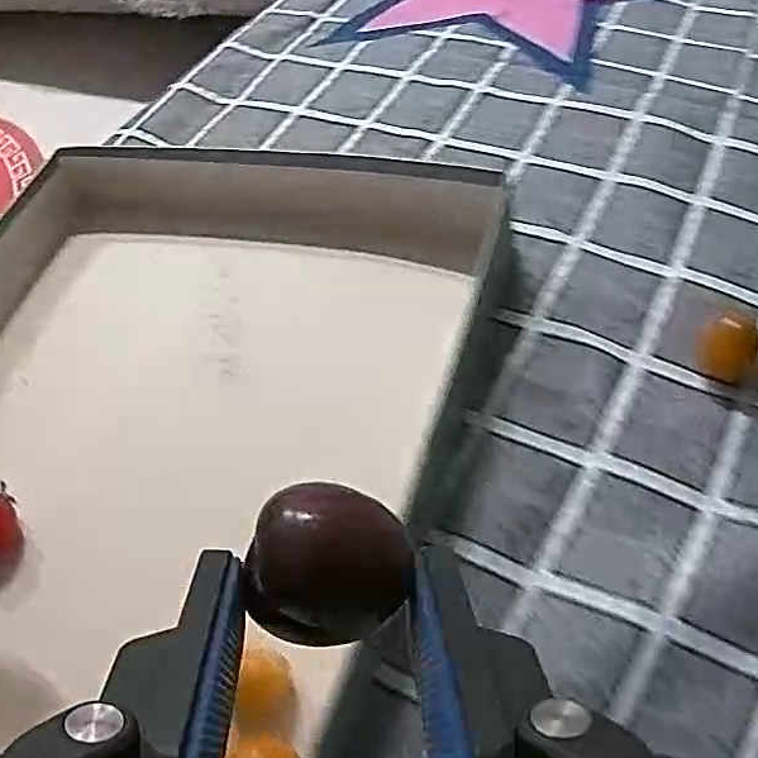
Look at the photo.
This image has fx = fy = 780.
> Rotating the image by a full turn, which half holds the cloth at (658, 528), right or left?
right
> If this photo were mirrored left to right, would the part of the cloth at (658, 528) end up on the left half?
yes
